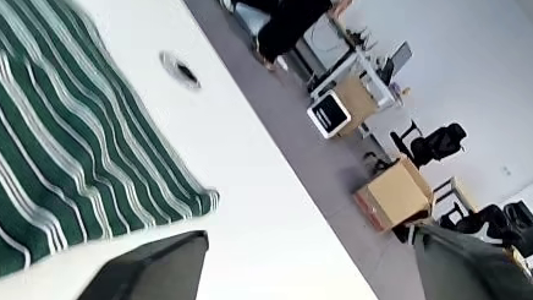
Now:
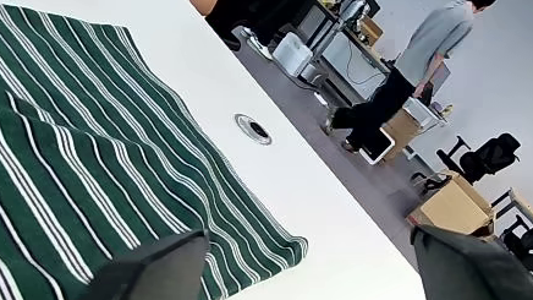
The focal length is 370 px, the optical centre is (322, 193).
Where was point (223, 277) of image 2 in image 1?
[108, 217]
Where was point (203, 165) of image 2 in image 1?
[105, 98]
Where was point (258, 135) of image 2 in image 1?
[185, 78]
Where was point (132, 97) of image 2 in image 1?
[29, 9]
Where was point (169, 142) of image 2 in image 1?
[67, 66]
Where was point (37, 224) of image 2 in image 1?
out of view
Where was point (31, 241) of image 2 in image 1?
out of view
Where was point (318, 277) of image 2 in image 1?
[227, 231]
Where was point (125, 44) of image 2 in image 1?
out of view
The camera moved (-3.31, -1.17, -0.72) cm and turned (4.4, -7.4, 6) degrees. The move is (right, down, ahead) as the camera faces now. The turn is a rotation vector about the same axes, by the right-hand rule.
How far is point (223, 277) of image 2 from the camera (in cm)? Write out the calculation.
Same point in image 1: (108, 217)
Lens distortion: small
Without the rotation = (108, 217) rotated by (-4.4, 7.4, -6) degrees = (171, 262)
Disparity in x = 171 - 223 = -52 px
Pixels from centre = 171 - 322 = -151 px
Depth = (focal length * move right - pixels from centre * move ahead) / disparity = (370 * (-3.31) - (-151) * (-0.72)) / (-52) = (-1224.7 - 108.72) / (-52) = -1333.42 / (-52) = 25.6 cm
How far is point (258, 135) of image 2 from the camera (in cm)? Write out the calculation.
Same point in image 1: (185, 78)
Lens distortion: small
Without the rotation = (185, 78) rotated by (-4.4, 7.4, -6) degrees = (230, 124)
Disparity in x = 230 - 258 = -28 px
Pixels from centre = 230 - 322 = -92 px
Depth = (focal length * move right - pixels from centre * move ahead) / disparity = (370 * (-3.31) - (-92) * (-0.72)) / (-28) = (-1224.7 - 66.24) / (-28) = -1290.94 / (-28) = 46.1 cm
